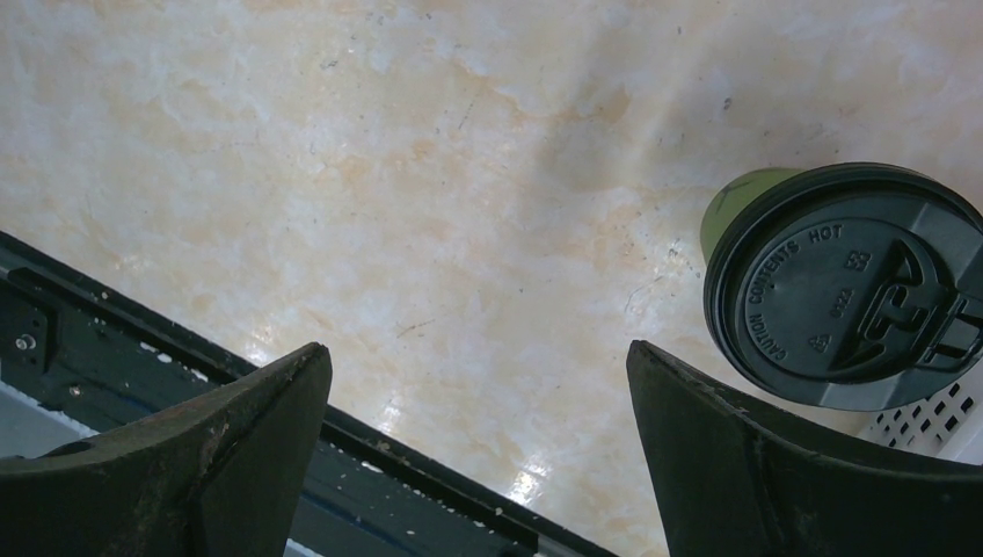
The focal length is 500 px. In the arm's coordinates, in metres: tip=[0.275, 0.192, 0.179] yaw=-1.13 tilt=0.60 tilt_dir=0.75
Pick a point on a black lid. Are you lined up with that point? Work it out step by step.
Black lid: at (844, 289)
Where the gripper would land if lowered vertically: (538, 237)
Gap right in the image ~ 0.116 m
Gap up in the image ~ 0.013 m (measured parallel to the ground, though from here the point appears below the landing spot)
Image right, in the arm's axes = (cos(yaw), sin(yaw)) = (cos(-1.13), sin(-1.13)) = (0.427, -0.904)
Image up, in the arm's axes = (-sin(yaw), cos(yaw)) = (0.904, 0.427)
Move = gap right * image right + gap up * image up = 0.116 * (0.427, -0.904) + 0.013 * (0.904, 0.427) = (0.061, -0.099) m
New position = tip + move = (0.275, 0.192) + (0.061, -0.099) = (0.336, 0.093) m
Length of the move = sqrt(0.061**2 + (-0.099)**2) = 0.116 m
Lined up (within 0.02 m)? 0.116 >= 0.02, so no
